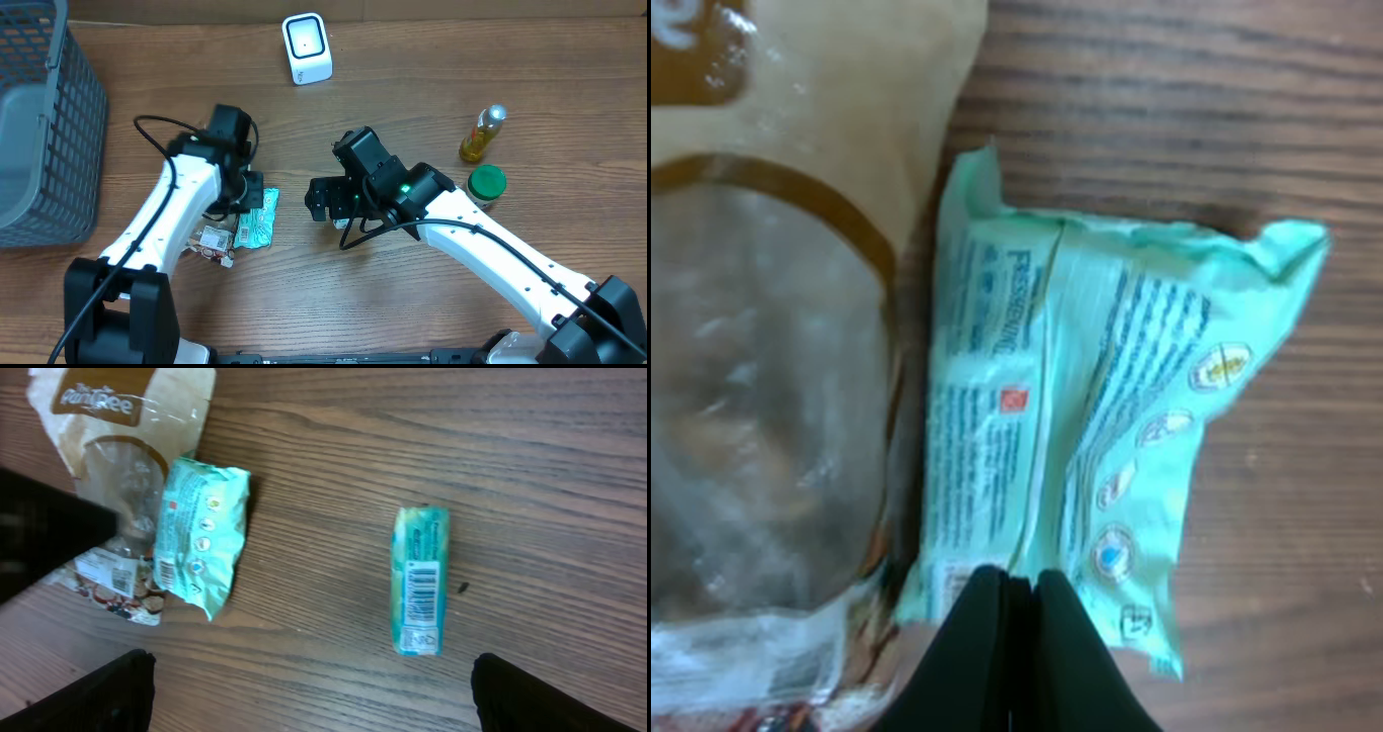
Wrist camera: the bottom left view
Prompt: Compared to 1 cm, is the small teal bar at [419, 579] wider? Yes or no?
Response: Yes.

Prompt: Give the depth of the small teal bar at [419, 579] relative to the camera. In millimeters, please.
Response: 160 mm.

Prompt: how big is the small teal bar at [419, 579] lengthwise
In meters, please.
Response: 0.074 m.

